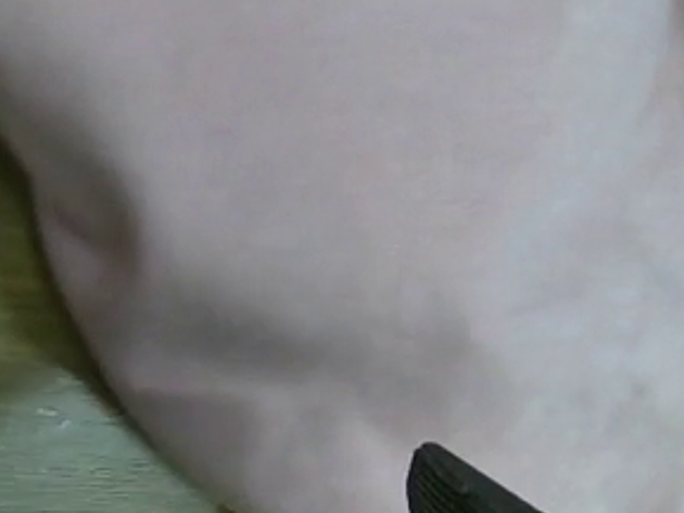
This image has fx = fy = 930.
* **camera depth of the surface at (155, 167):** 0.138 m.
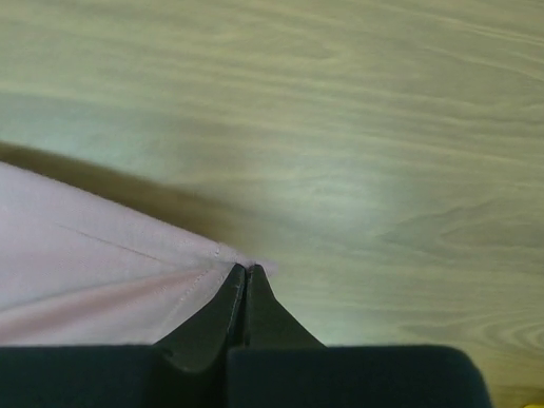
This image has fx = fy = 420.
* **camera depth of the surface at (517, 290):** 0.278 m.
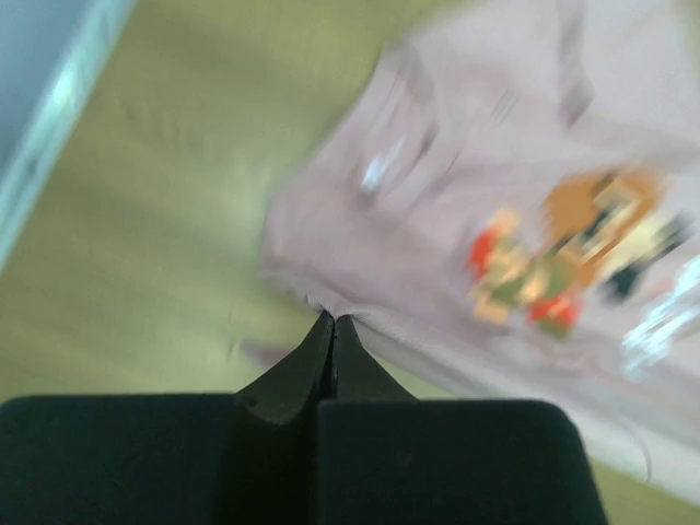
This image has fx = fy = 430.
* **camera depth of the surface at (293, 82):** 0.331 m.
